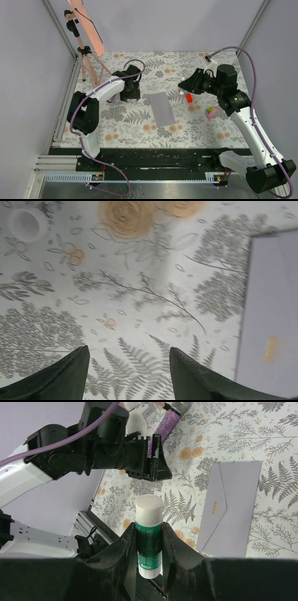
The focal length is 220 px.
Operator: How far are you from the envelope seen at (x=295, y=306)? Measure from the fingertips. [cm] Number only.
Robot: 16.4
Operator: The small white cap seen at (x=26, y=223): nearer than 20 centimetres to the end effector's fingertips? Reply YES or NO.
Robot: YES
